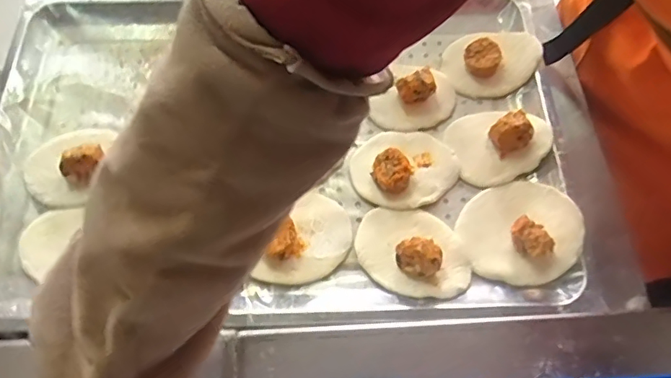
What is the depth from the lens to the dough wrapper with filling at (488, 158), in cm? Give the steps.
Opposite edges: (443, 140), (552, 140)
Physical size across the view ≈ 11.0 cm
Apparent size = 552 - 443 = 109 px
Focal length ≈ 530 px
Distance from the camera = focal length × physical size / apparent size = 530 × 11.0 / 109 = 53.5 cm
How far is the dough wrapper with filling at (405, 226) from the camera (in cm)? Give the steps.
Opposite edges: (356, 257), (466, 258)
Physical size across the view ≈ 9.9 cm
Apparent size = √((466 - 356)² + (258 - 257)²) = 110 px
Distance from the camera = focal length × physical size / apparent size = 530 × 9.9 / 110 = 47.7 cm
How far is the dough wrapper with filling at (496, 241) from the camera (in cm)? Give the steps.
Opposite edges: (454, 230), (584, 230)
Physical size across the view ≈ 12.0 cm
Apparent size = 584 - 454 = 130 px
Distance from the camera = focal length × physical size / apparent size = 530 × 12.0 / 130 = 48.9 cm
